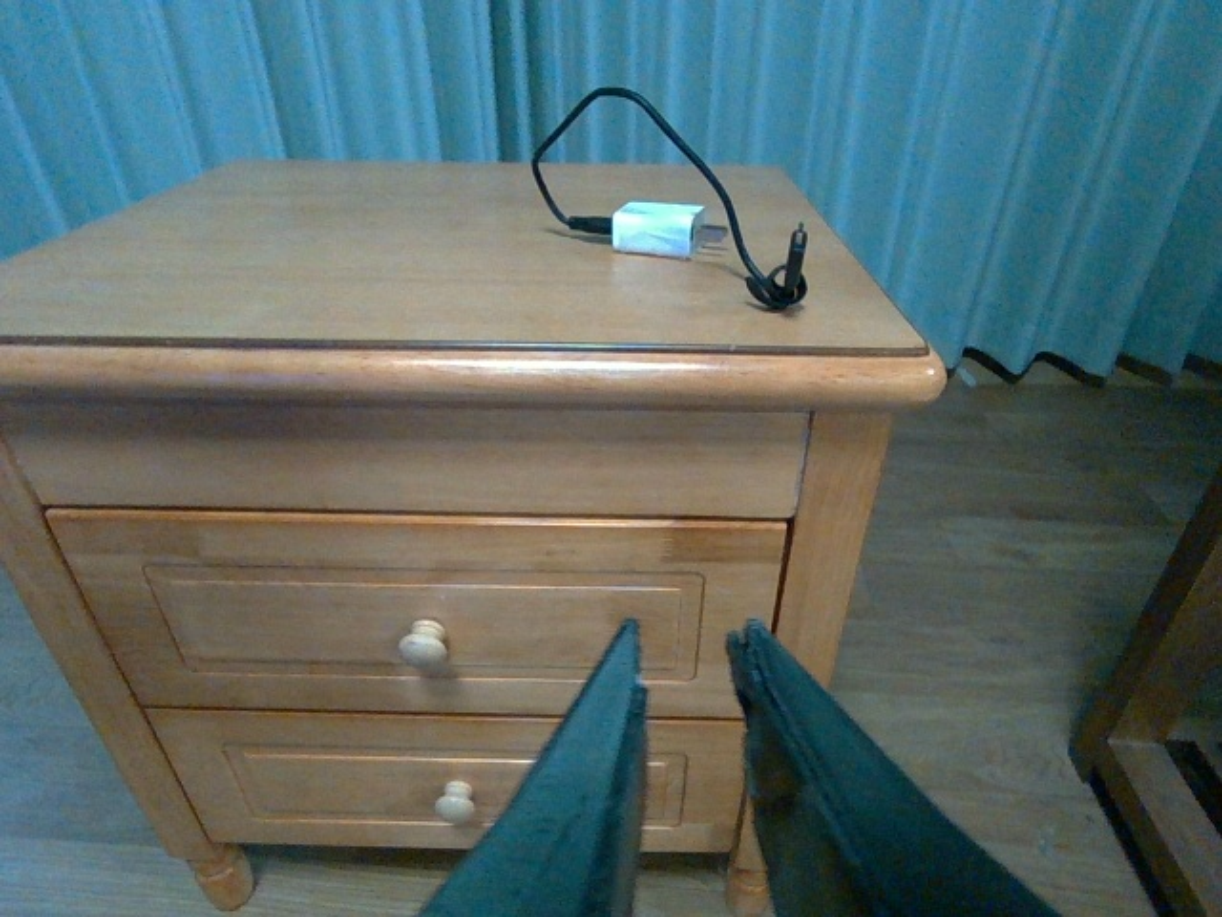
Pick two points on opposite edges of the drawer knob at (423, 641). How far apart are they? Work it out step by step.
True size ~ 2.5 cm
Edge pixels: (423, 619), (423, 667)
Size in the image = 667 - 619 = 48 px
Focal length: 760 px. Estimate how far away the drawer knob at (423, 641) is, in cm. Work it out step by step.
Distance from the camera = focal length * true size / size in the image = 760 * 2.5 / 48 = 39.6 cm
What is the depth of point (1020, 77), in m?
1.139
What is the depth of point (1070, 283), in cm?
132.1
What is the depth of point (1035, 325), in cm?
135.7
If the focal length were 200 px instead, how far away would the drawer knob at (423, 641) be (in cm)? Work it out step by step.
Distance from the camera = focal length * true size / size in the image = 200 * 2.5 / 48 = 10.4 cm
